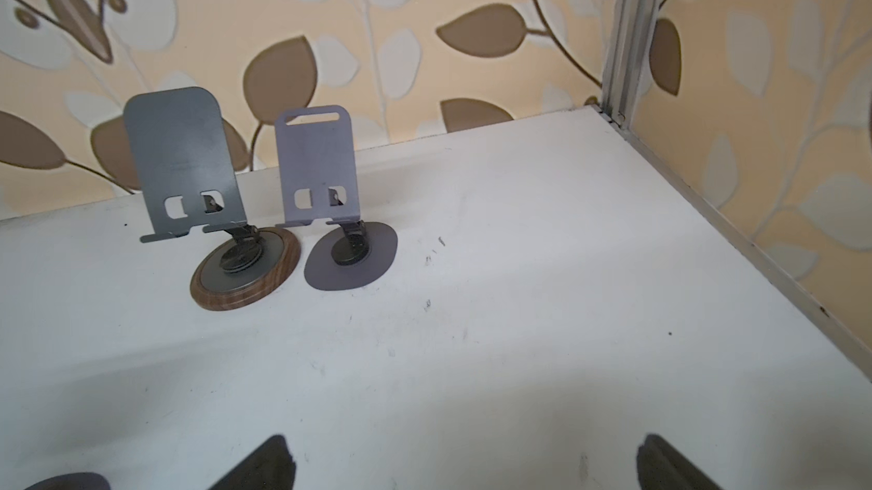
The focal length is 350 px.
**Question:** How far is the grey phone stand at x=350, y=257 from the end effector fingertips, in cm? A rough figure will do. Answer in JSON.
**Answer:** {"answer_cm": 23}

